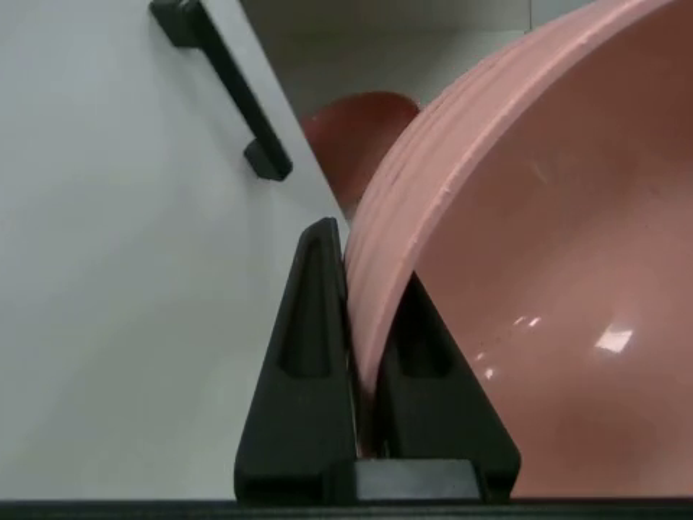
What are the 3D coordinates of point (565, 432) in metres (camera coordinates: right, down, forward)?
(0.075, 0.059, 0.166)

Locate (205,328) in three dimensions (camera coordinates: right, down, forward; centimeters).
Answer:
(-7.2, 3.6, 24.0)

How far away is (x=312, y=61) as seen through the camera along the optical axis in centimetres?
70.3

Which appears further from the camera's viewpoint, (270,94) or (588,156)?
(270,94)

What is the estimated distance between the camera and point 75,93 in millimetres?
166

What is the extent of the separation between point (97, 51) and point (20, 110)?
3.5 centimetres

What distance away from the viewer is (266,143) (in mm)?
231

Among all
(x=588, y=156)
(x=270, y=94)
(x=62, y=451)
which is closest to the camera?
(x=588, y=156)

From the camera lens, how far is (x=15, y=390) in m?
0.17

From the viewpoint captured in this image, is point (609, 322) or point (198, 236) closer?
point (609, 322)

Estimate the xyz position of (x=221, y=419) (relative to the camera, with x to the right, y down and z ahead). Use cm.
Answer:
(-7.1, 9.1, 26.6)

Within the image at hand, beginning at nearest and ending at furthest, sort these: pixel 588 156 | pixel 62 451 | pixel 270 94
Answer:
pixel 588 156 < pixel 62 451 < pixel 270 94

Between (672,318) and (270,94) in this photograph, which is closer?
(672,318)

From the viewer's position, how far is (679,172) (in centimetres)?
15.0

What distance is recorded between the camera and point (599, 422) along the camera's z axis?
16.8 cm

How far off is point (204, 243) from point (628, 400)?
184mm

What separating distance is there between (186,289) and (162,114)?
8.1 centimetres

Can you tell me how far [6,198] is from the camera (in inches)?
6.15

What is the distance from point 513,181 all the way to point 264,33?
2.317 ft

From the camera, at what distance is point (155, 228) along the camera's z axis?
0.20 m

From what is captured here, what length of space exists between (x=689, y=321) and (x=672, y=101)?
0.251 feet

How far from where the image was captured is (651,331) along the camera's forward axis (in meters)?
0.17

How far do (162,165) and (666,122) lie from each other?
0.583 feet
